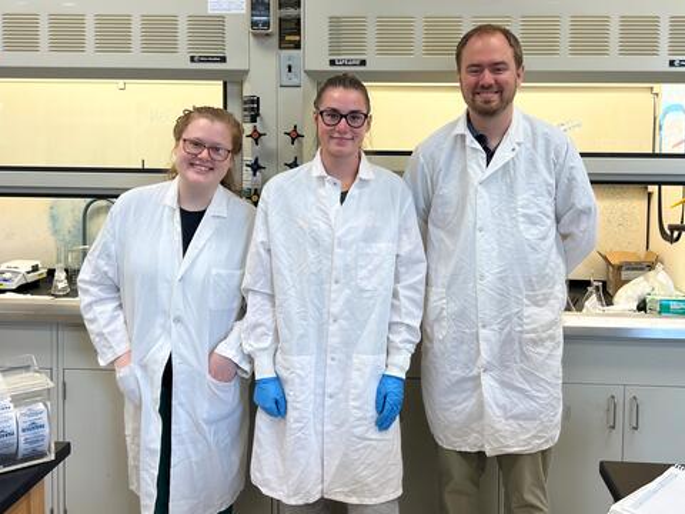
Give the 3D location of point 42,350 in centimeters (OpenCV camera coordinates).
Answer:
(-107, 33, 243)

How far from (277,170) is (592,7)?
1.20 meters

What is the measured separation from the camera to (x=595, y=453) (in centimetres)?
233

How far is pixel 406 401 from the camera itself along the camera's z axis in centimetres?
234

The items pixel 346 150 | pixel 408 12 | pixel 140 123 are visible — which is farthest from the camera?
pixel 140 123

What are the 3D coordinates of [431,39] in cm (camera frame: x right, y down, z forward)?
(30, -74, 230)

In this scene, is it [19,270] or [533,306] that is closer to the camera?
[533,306]

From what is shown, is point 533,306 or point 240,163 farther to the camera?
point 240,163

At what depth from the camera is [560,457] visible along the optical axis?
2.34m

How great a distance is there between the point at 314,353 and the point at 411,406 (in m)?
0.68

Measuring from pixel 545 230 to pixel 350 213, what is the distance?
1.84ft

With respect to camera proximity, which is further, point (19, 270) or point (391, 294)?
point (19, 270)

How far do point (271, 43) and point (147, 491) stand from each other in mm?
1493

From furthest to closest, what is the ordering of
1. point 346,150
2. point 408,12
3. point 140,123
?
1. point 140,123
2. point 408,12
3. point 346,150

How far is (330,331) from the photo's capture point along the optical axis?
5.87ft

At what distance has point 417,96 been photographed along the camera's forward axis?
8.58ft

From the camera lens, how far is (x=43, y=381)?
130 centimetres

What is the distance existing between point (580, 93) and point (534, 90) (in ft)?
0.56

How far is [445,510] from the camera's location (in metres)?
2.00

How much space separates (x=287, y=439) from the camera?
1.80 metres

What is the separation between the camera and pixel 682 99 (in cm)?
242

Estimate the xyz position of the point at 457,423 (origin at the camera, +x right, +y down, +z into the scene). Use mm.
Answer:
(328, 475, 1924)

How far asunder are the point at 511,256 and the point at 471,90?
472mm
